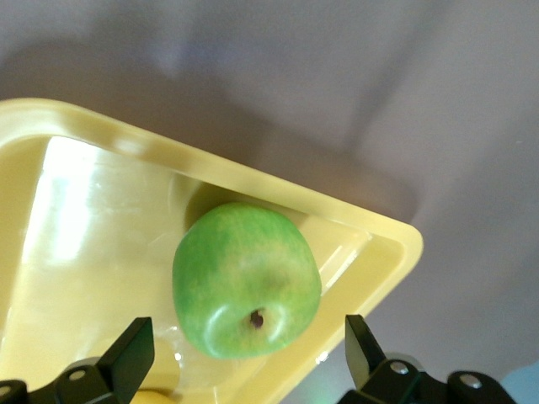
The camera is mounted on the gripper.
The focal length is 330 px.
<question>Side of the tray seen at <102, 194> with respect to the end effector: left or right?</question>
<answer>left</answer>
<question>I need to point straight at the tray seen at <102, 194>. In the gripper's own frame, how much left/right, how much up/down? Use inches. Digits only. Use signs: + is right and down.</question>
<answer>[-3.1, -2.5]</answer>
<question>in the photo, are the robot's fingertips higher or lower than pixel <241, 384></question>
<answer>Higher</answer>
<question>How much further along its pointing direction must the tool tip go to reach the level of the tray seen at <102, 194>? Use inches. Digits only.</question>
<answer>0.6</answer>
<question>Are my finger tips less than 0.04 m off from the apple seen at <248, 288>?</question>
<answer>Yes</answer>
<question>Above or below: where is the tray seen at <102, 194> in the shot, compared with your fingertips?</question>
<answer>Above</answer>
